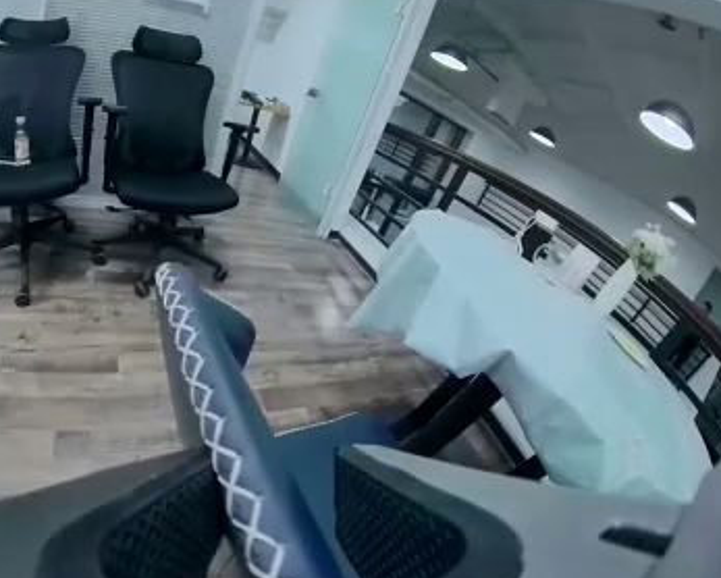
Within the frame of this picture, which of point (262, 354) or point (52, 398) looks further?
point (262, 354)

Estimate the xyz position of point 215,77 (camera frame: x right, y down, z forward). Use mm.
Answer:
(-729, -1175, 1399)

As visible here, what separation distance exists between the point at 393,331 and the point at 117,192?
1.063m

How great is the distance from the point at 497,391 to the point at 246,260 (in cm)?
145.0

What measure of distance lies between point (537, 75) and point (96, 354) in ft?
21.301

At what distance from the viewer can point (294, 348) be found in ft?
4.265

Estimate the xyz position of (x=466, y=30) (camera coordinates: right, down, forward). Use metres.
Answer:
(1.853, -3.969, 4.185)

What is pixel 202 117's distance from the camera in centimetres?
132.9

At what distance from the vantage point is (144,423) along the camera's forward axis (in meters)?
0.726

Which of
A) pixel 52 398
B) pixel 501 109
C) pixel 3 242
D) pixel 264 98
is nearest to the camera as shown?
pixel 52 398

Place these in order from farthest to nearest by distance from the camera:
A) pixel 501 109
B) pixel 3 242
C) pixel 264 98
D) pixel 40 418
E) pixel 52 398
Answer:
1. pixel 501 109
2. pixel 264 98
3. pixel 3 242
4. pixel 52 398
5. pixel 40 418

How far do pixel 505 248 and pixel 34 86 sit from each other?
78.98 inches

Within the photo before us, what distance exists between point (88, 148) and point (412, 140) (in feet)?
6.627

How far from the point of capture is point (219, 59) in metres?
1.357

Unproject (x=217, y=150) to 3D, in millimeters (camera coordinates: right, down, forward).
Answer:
(-817, -843, 1643)

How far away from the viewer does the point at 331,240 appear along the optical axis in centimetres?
251.3

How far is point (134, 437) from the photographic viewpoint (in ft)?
2.219

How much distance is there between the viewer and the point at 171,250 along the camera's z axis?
4.718 feet

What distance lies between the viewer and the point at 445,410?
2.511 ft

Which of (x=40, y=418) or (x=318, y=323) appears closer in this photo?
(x=40, y=418)

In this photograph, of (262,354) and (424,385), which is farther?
(424,385)

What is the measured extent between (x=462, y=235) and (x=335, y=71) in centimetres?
225.6

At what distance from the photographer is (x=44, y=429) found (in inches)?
20.95
